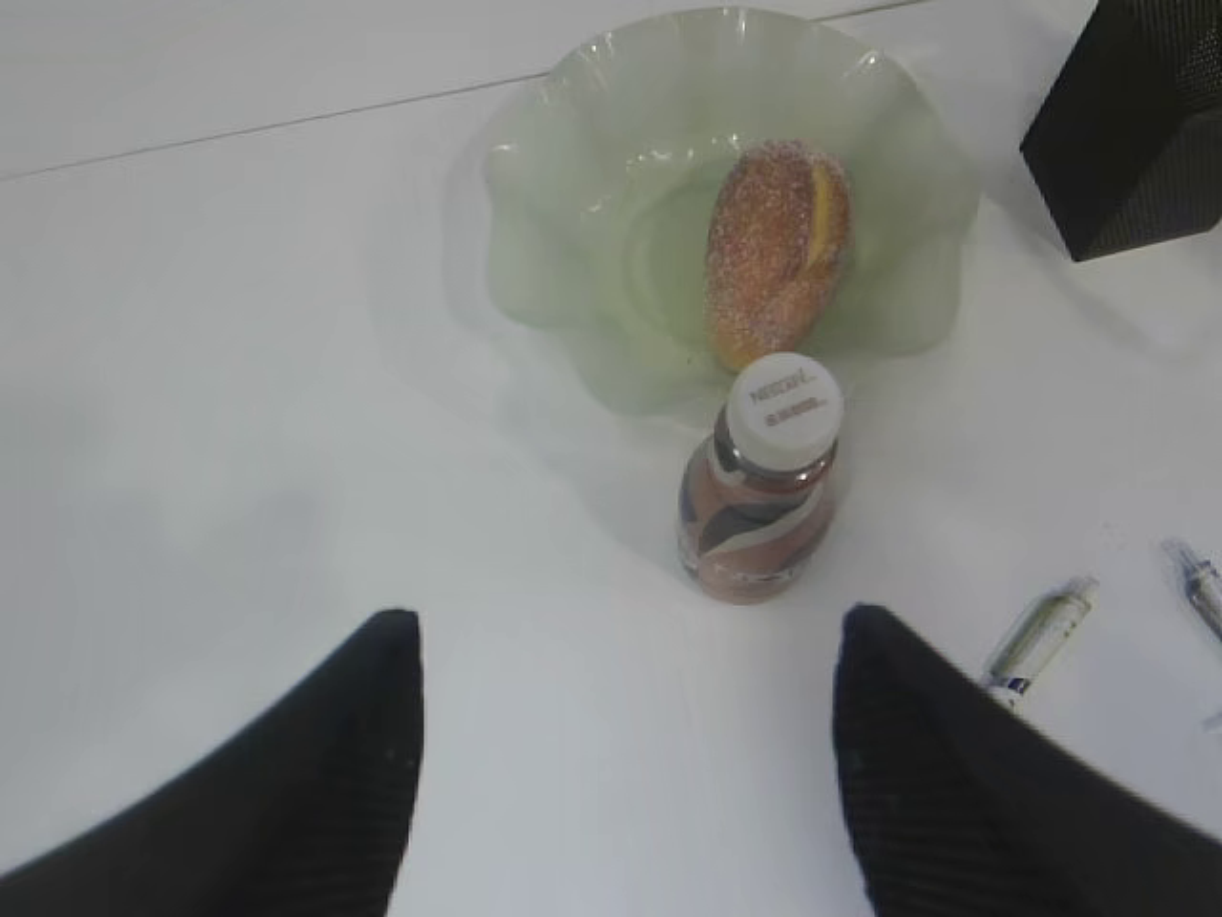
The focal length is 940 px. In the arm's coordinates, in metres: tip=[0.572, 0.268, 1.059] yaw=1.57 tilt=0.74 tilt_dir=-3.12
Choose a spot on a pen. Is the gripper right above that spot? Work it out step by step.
Pen: at (1045, 625)
Spot straight below the gripper: (638, 760)
Gap right in the picture ≈ 0.168 m
Gap up in the picture ≈ 0.053 m
Picture right, in the arm's axes = (cos(yaw), sin(yaw)) = (cos(1.57), sin(1.57)) = (0.001, 1.000)
Picture up, in the arm's axes = (-sin(yaw), cos(yaw)) = (-1.000, 0.001)
Move = gap right · picture right + gap up · picture up = 0.168 · (0.001, 1.000) + 0.053 · (-1.000, 0.001) = (-0.053, 0.168) m
New position = tip + move = (0.572, 0.268) + (-0.053, 0.168) = (0.519, 0.436) m
Length of the move = √((-0.053)² + 0.168²) = 0.176 m
Lined up (within 0.02 m)? 0.176 ≥ 0.02, so no
